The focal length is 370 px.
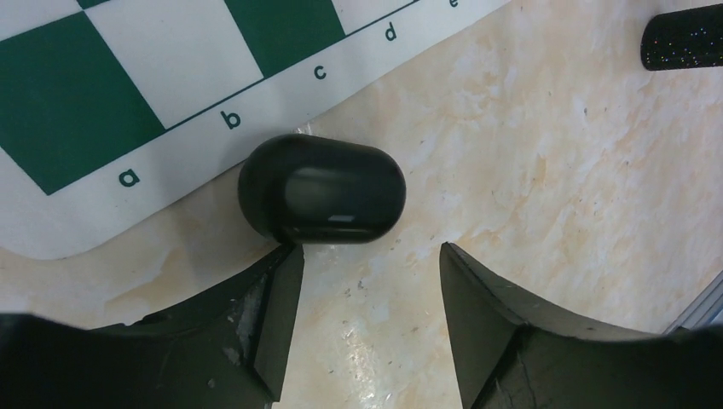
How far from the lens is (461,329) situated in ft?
0.364

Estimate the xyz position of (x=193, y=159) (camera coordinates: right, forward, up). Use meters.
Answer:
(-0.059, 0.124, 0.015)

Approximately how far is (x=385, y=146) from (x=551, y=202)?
5.63 inches

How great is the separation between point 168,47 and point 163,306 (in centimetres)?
8.7

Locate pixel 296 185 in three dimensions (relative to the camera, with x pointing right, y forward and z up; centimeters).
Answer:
(-2.3, 12.0, 0.6)

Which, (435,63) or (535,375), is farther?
(435,63)

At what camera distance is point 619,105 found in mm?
267

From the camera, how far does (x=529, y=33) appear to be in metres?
0.199

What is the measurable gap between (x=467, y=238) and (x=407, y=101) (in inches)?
3.44

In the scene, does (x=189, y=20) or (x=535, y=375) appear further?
(x=189, y=20)

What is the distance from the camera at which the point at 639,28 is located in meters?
0.257

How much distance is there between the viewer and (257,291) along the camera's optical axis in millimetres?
95

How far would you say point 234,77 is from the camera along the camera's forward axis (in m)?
0.125

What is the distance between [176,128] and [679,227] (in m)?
0.480

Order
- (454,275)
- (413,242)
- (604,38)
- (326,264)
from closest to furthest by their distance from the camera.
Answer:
(454,275)
(326,264)
(413,242)
(604,38)

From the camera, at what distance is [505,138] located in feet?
0.680

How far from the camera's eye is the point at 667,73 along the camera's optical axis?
0.967 ft

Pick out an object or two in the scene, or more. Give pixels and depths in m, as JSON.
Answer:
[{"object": "chessboard", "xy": [102, 85], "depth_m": 0.106}]
